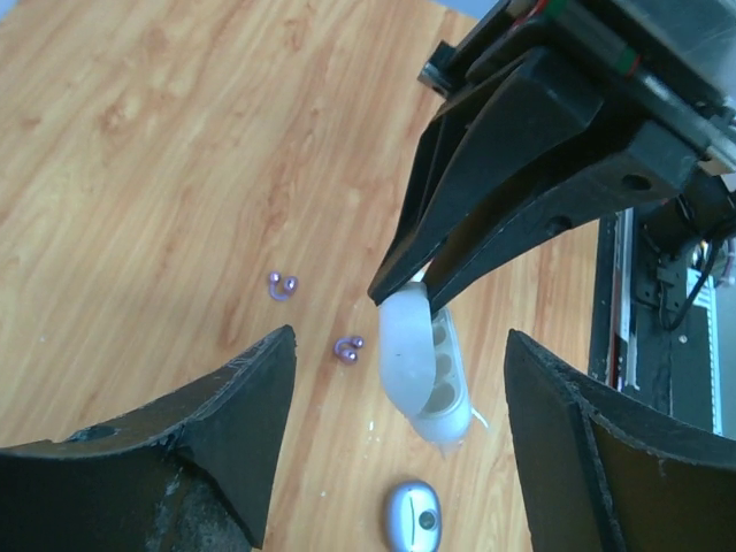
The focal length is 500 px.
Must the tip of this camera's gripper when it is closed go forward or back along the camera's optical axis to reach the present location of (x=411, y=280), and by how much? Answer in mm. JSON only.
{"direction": "forward", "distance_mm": 56}

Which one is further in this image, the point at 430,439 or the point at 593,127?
the point at 430,439

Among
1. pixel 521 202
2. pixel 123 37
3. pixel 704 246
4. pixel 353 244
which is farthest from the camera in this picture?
pixel 704 246

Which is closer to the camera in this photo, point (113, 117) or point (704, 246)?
point (113, 117)

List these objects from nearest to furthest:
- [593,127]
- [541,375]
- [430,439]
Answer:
1. [541,375]
2. [593,127]
3. [430,439]

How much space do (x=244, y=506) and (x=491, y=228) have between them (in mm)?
115

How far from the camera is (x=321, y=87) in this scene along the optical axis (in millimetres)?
598

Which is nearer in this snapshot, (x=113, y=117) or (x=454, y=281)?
(x=454, y=281)

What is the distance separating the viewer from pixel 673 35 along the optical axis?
0.362 feet

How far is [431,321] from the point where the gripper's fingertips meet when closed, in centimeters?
4.3

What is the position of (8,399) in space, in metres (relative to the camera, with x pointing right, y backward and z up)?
(-0.285, -0.412, -0.099)

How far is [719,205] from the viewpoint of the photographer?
0.479 m

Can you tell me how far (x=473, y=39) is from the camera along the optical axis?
6.58 inches

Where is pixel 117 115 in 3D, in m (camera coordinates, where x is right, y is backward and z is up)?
(-0.257, -0.531, 0.166)

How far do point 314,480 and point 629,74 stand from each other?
398 millimetres

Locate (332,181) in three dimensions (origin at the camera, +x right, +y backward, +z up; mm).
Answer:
(-37, -550, 104)

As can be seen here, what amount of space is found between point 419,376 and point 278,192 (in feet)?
1.305

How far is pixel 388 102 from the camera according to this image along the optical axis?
2.000 feet

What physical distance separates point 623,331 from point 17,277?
23.82 inches

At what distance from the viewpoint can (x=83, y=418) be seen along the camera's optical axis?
416mm

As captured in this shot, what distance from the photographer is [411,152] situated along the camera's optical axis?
1.923ft

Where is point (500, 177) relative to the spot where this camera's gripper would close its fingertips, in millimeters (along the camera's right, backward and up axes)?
(32, -3, 49)

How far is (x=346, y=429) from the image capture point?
1.475 ft

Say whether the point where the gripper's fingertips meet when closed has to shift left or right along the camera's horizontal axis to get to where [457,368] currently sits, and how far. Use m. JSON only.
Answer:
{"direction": "right", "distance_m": 0.026}

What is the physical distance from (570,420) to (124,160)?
1.732ft

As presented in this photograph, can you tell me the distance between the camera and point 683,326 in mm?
558
